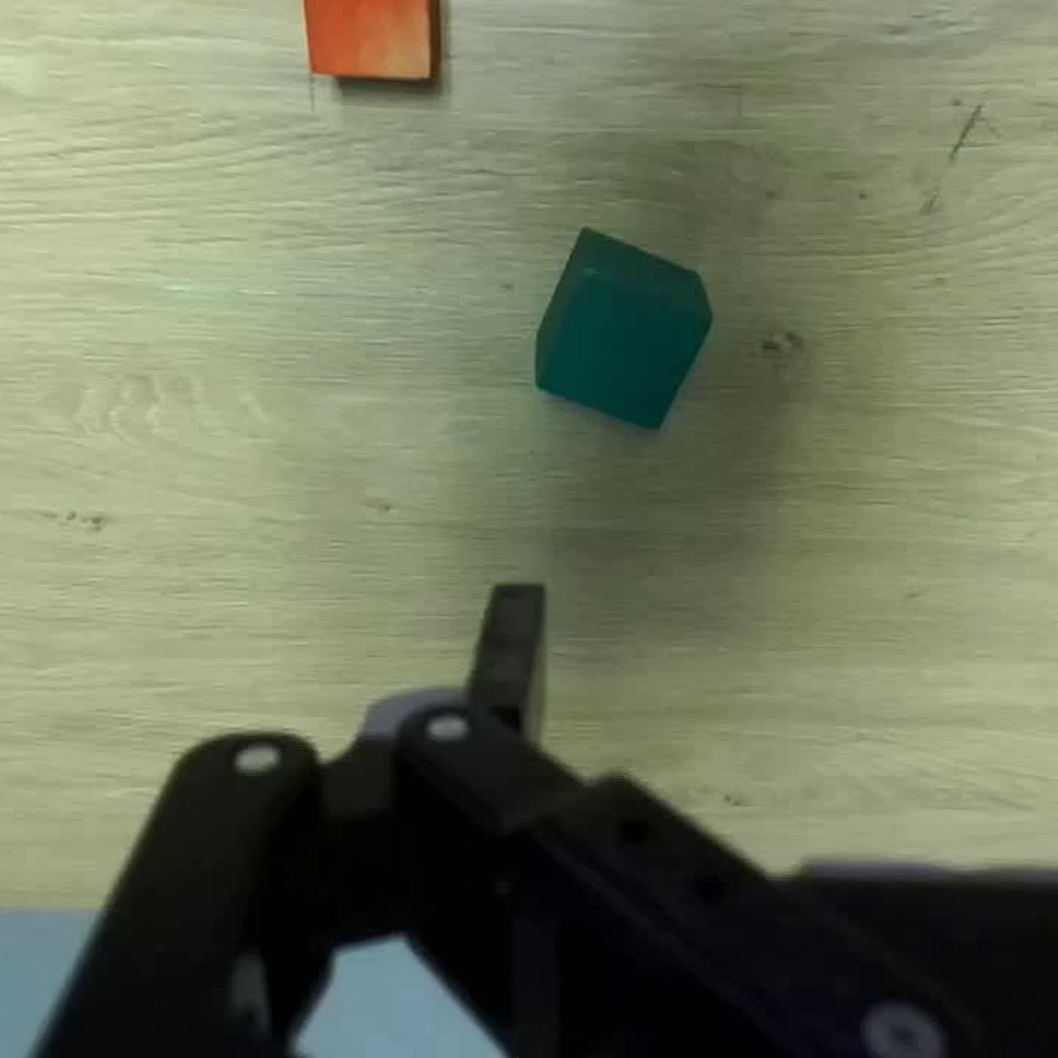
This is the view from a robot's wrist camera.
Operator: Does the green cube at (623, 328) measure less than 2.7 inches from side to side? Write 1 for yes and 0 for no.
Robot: 1
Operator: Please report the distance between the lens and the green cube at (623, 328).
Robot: The depth is 15.1 inches.
